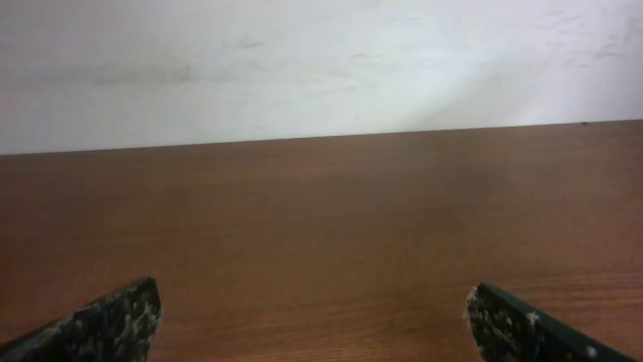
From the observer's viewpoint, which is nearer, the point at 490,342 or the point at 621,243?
the point at 490,342

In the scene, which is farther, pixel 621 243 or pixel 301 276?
pixel 621 243

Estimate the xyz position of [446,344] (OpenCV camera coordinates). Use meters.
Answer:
(0.101, 0.132, 0.263)

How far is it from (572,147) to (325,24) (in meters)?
0.481

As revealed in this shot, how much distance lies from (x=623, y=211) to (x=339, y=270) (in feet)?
1.229

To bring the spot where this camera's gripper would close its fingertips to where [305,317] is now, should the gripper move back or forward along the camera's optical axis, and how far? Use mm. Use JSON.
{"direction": "forward", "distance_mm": 193}

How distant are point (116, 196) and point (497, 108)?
686mm

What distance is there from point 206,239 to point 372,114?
38.8 cm

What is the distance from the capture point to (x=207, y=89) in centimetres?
57.2

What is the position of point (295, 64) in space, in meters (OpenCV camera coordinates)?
(-0.046, -0.202, 0.564)

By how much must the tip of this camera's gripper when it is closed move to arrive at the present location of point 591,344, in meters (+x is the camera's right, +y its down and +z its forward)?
(0.053, -0.002, -0.033)

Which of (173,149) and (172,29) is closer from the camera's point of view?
(172,29)

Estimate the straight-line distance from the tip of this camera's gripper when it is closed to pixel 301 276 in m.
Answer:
0.244

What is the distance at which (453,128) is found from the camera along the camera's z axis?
65.2 cm

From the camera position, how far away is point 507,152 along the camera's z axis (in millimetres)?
561

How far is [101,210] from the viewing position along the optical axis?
433 millimetres

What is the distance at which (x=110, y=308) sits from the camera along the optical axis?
7.2 centimetres

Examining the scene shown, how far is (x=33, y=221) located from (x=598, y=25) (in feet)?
3.083

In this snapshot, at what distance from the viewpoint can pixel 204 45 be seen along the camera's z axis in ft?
1.756

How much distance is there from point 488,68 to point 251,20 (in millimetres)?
431

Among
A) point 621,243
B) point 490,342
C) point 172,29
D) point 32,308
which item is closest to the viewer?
point 490,342

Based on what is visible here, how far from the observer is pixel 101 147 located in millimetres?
605

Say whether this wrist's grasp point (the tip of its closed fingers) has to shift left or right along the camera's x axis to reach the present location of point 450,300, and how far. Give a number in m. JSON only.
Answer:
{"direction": "right", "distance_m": 0.119}

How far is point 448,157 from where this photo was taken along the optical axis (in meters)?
0.547

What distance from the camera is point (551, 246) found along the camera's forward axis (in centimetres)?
35.7

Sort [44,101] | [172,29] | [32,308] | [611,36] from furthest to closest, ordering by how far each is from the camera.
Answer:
[611,36] → [44,101] → [172,29] → [32,308]

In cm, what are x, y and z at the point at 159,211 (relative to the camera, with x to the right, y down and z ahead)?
(-21.6, 4.0, 43.1)
